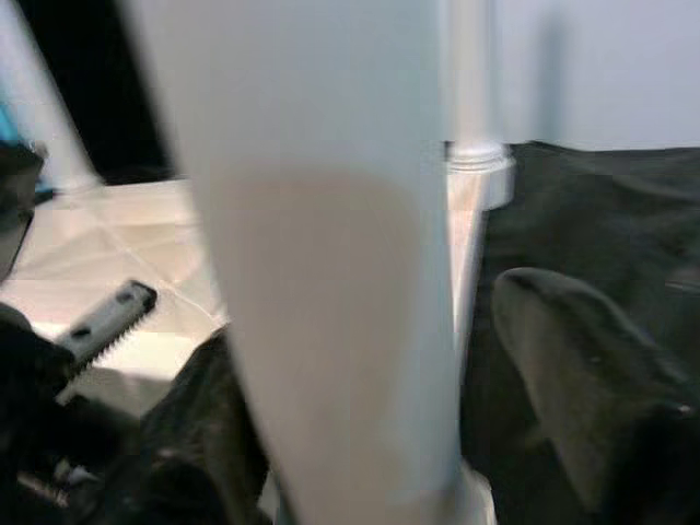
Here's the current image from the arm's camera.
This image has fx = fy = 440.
Which lies at the greater depth: the point at (364,457) or the point at (56,378)? Tell me briefly.

The farther one is the point at (56,378).

How far away does the point at (412,482) sit from the point where this was shot? Tell me briefly.

It's about 2.8 inches away.

Looking at this photo, what's the depth of the point at (170,410)? Tell me briefly.

Looks like 2.4 inches.

distance camera the point at (549,370)
Tell me briefly.

Depth: 2.8 inches.

How far does the point at (424,365) lie from the point of view of this shot? Tell me briefly.

I'd say 2.6 inches.

